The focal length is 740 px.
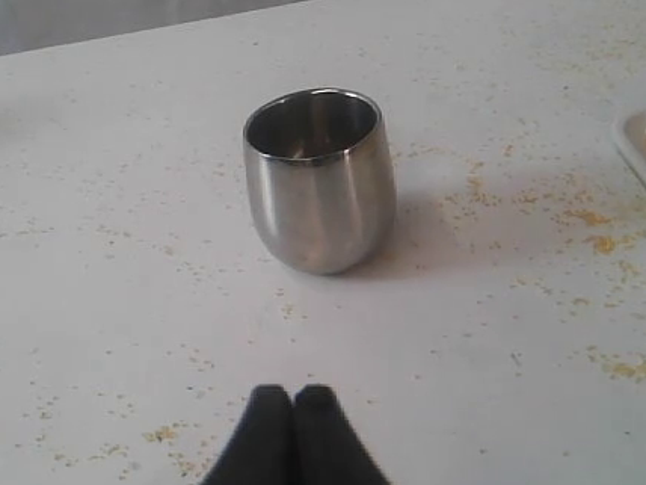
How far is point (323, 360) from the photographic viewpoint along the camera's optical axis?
0.33 metres

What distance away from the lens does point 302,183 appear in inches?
13.02

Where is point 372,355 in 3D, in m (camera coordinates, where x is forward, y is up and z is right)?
(0.329, -0.050, 0.021)

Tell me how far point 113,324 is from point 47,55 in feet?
1.28

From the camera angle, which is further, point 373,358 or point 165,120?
point 165,120

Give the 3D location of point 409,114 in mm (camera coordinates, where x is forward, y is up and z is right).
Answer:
(494, 85, 57)

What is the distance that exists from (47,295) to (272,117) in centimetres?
15.3

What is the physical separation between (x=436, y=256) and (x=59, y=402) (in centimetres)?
19.3

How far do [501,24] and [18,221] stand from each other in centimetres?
38.2

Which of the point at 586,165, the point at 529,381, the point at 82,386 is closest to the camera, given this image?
the point at 529,381

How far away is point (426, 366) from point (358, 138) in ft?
0.40

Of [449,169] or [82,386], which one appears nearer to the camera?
[82,386]

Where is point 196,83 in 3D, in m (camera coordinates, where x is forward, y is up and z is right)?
(0.573, 0.123, -0.098)

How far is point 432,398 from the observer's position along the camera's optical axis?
0.31 metres

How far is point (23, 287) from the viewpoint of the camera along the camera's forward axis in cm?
39.8

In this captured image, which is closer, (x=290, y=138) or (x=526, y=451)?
(x=526, y=451)

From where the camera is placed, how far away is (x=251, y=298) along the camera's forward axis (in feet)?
1.21

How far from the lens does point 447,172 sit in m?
0.44

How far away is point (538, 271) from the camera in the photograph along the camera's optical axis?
36.1 cm

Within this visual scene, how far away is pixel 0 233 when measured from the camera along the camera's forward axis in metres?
0.44

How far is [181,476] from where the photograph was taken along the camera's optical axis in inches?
11.35

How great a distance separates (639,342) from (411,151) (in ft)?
0.61

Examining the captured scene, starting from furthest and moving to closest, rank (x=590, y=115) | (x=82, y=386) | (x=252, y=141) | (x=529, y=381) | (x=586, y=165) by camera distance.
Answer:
(x=590, y=115) > (x=586, y=165) > (x=252, y=141) > (x=82, y=386) > (x=529, y=381)
